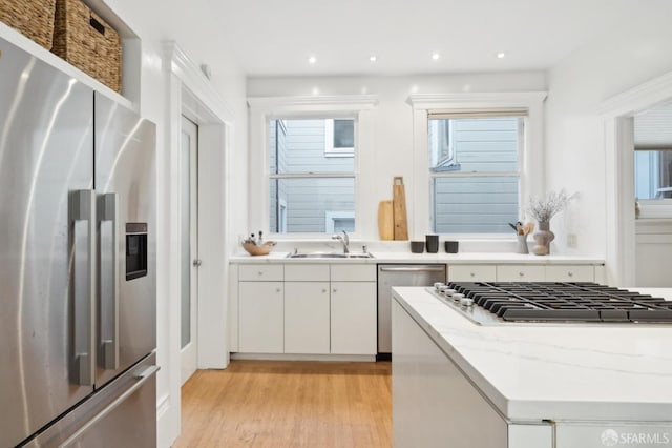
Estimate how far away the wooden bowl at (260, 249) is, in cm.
334.1
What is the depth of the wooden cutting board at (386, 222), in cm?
372.1
